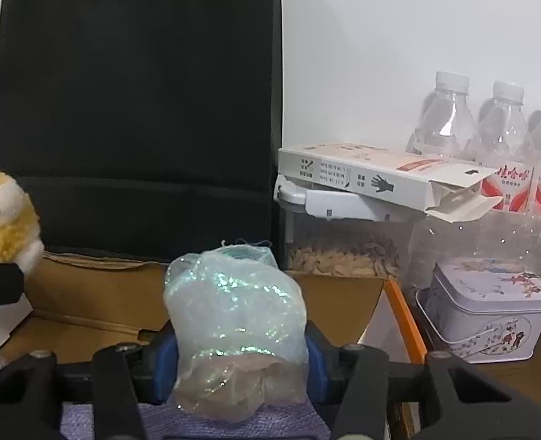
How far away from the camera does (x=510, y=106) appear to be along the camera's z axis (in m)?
0.321

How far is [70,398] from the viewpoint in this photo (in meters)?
0.081

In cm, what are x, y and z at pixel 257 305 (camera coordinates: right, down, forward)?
(-0.4, 2.7, 12.3)

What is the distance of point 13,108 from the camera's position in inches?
10.94

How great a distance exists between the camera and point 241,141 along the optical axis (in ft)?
0.857

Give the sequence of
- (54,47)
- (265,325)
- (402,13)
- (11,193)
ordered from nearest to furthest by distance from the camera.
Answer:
(265,325) → (11,193) → (54,47) → (402,13)

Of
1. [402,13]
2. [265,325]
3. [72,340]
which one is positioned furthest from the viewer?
[402,13]

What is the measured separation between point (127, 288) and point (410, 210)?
21.7cm

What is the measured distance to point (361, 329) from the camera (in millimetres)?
286

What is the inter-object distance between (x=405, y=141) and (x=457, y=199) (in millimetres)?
140

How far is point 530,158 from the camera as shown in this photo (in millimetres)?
326

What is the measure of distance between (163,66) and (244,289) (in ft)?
0.634

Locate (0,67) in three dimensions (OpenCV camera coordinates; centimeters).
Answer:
(-23.1, -13.6, 26.7)

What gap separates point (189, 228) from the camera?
0.945ft

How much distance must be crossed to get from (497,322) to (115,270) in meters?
0.301

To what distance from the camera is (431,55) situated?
0.335 meters

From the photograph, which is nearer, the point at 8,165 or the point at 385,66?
the point at 8,165

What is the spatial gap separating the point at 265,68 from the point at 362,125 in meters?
0.155

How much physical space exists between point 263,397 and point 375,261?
196mm

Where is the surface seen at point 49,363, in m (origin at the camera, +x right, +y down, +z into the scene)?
(-0.051, 0.033, 0.078)

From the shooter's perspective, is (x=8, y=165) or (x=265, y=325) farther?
(x=8, y=165)

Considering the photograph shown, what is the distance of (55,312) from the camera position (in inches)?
12.01

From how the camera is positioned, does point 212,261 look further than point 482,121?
No
